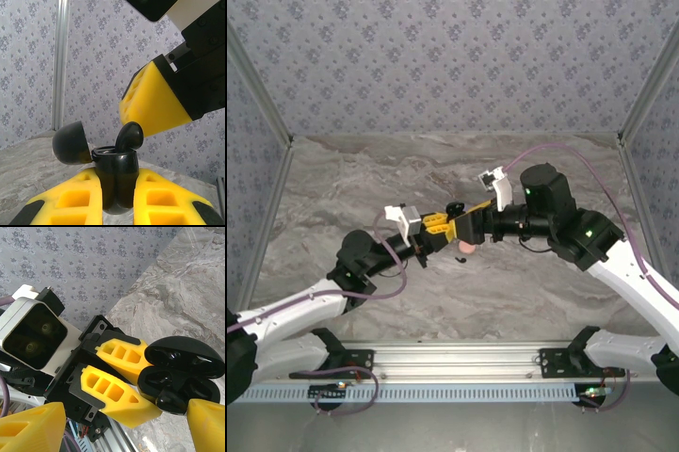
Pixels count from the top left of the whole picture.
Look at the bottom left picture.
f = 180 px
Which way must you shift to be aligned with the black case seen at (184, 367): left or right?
From what I can see, right.
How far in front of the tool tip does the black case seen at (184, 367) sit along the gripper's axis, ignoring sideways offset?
That'd be 2.5cm.
